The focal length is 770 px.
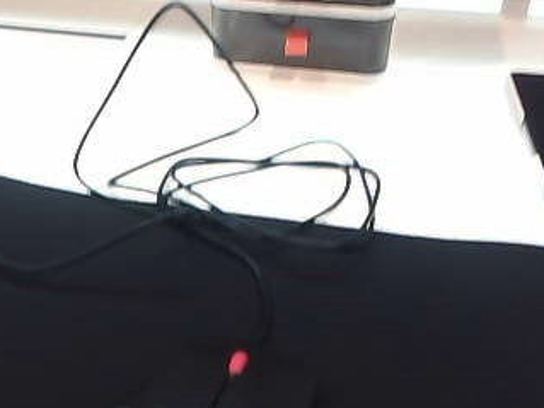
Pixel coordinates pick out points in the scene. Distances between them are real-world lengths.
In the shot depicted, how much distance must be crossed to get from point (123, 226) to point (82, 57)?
0.237 meters

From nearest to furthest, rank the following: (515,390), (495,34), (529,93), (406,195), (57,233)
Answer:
1. (515,390)
2. (57,233)
3. (406,195)
4. (529,93)
5. (495,34)

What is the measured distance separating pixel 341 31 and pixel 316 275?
0.231 metres

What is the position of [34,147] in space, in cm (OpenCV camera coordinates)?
(-14.4, -3.4, 46.3)

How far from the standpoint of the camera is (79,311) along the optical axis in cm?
33.7

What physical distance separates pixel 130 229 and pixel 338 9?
232 mm

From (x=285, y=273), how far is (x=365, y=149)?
0.139 metres

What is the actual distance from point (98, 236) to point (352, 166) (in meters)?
0.158

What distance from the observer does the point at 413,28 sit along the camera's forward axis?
2.138 feet

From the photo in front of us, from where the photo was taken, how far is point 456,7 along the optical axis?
70.1cm

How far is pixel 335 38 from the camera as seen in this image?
0.542 metres

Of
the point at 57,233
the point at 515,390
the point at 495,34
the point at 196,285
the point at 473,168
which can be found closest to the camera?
the point at 515,390

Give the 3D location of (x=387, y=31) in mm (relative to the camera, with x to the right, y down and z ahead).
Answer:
(81, -121, 544)

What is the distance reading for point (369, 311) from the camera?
1.146ft

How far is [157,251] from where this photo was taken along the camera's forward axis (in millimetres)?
375

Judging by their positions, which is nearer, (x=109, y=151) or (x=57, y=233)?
(x=57, y=233)

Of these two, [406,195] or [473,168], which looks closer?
[406,195]

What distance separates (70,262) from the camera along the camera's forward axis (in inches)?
14.35

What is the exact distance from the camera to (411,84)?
0.560 metres

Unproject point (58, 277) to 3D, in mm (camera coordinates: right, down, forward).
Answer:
(-98, 34, 355)

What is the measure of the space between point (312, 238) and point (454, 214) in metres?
0.084

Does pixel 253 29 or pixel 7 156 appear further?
pixel 253 29

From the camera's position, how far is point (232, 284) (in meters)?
0.359
